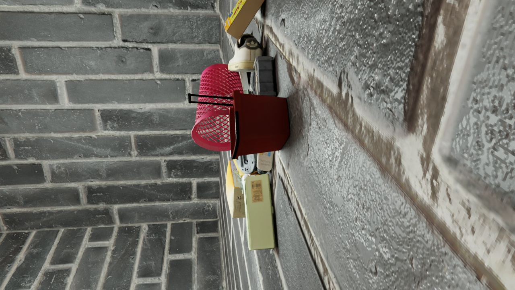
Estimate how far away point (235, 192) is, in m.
1.400
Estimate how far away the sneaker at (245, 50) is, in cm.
105.2
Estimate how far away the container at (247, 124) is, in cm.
78.4
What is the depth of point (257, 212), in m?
0.908
